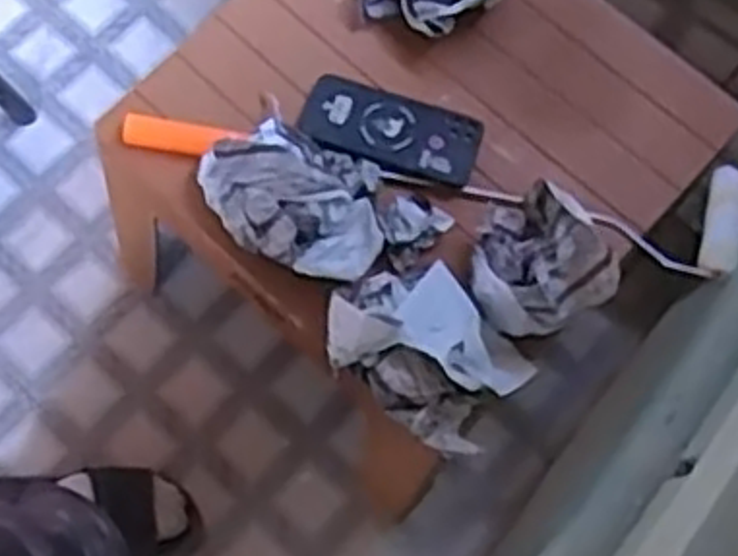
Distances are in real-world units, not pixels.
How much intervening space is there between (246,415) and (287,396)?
0.059 m

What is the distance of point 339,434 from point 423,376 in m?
0.527

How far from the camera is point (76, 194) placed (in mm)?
1556

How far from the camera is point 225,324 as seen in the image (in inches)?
60.09

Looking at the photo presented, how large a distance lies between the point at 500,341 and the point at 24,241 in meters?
0.787

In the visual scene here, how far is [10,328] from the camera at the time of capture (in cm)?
149.8

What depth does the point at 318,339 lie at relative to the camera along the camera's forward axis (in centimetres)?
104.3

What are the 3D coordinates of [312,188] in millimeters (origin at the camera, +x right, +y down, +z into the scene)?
(-49, -77, 975)

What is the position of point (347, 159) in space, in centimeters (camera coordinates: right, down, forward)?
(-2.0, -11.2, 106.5)

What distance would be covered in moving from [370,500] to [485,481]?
15.1 cm

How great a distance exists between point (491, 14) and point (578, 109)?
129mm

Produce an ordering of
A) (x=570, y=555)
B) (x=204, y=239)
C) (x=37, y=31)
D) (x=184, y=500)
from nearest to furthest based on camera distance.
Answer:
(x=570, y=555), (x=204, y=239), (x=184, y=500), (x=37, y=31)

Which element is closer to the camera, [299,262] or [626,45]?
[299,262]

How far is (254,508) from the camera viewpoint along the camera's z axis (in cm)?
145.1

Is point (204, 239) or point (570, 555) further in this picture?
point (204, 239)

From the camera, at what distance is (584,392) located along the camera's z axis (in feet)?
5.045

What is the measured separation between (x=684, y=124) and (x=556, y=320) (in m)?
0.275

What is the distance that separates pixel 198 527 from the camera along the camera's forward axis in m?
1.425

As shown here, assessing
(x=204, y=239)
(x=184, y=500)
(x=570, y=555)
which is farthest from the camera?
(x=184, y=500)

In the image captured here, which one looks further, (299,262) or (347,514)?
(347,514)

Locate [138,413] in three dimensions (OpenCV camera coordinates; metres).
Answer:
(-0.305, 0.180, 1.487)

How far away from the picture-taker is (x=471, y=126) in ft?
3.644

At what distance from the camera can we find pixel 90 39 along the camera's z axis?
1.636 metres
